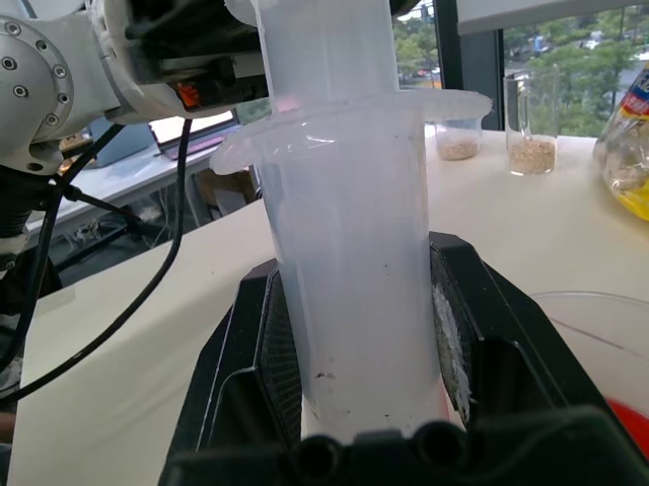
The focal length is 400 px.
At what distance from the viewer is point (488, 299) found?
6.6 centimetres

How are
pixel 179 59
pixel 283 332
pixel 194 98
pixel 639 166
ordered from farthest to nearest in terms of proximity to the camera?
1. pixel 639 166
2. pixel 194 98
3. pixel 179 59
4. pixel 283 332

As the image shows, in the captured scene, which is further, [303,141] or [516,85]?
[516,85]

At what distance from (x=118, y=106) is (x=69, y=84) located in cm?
2.4

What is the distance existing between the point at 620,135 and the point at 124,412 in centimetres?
48.8

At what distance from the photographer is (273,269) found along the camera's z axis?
0.277 feet

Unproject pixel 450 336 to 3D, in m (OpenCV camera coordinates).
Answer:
(0.025, 0.018, 0.075)

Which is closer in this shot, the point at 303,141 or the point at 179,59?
the point at 303,141

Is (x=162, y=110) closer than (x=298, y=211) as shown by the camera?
No

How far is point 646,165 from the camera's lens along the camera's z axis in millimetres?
337

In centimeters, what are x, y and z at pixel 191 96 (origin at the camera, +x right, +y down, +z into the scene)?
(-6.0, -6.7, 18.4)

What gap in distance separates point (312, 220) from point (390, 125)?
0.022 metres

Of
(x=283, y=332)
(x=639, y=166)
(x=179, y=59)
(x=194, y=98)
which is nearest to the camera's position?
(x=283, y=332)

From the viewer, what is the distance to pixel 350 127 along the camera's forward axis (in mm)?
70

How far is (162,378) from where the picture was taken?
0.315 meters

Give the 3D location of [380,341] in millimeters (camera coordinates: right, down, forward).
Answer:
(12, 20, 80)

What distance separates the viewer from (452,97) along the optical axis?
0.075m

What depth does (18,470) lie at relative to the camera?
26.0 centimetres

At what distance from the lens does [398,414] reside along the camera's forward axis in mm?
85

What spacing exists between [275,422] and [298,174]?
1.69 inches

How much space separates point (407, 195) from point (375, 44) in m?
0.029

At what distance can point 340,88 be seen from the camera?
75 millimetres

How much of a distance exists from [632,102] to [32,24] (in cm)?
45.7
